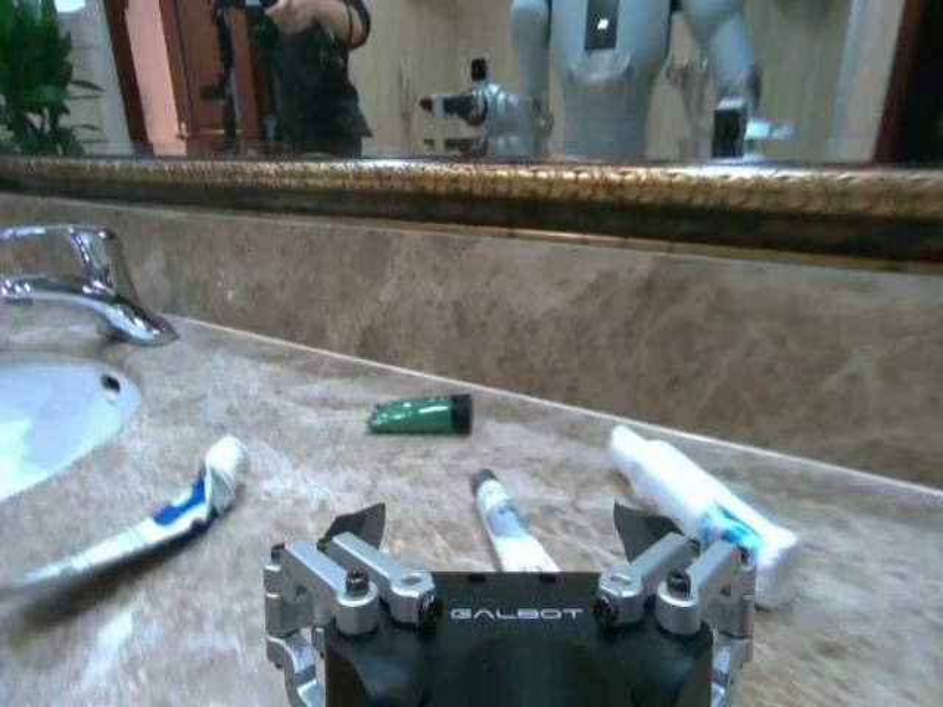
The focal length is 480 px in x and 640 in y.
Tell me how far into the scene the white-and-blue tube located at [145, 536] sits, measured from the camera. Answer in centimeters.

32.3 cm.

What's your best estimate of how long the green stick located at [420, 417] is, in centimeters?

9.6 cm.

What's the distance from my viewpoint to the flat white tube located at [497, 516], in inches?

13.0 in.

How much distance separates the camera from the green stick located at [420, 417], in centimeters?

44.7 cm.

